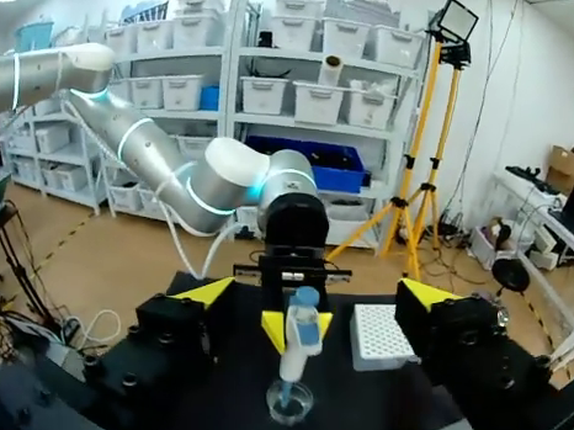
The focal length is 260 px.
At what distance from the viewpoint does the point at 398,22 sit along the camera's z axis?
1.47m

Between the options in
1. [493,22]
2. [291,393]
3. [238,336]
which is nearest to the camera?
[291,393]

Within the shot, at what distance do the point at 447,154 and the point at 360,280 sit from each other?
1.35 metres

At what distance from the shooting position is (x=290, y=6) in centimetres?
120.9

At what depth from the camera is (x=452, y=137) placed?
73.00 inches

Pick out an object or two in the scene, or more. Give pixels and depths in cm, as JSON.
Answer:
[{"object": "lamp", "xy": [456, 21], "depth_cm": 87.5}]

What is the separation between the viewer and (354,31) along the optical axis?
1199 millimetres

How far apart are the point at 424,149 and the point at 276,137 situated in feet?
4.15

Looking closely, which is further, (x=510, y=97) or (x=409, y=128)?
(x=510, y=97)

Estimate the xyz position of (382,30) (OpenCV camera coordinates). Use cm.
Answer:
(52.2, -105.6, 113.9)

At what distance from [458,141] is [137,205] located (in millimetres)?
2820

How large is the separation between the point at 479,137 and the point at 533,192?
2.635 ft

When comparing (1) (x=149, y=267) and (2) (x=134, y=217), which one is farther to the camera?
(2) (x=134, y=217)

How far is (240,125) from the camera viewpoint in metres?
1.93

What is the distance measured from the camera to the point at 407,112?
5.584ft

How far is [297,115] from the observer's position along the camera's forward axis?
1.43m

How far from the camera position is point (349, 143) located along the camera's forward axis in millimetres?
2032

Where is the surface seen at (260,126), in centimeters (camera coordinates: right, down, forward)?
(-23.0, -72.4, 205.3)
